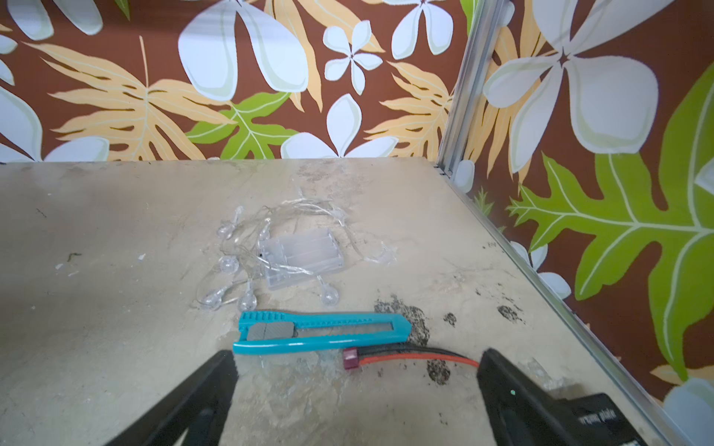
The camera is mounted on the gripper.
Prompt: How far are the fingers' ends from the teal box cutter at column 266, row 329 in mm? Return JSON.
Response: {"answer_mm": 129}

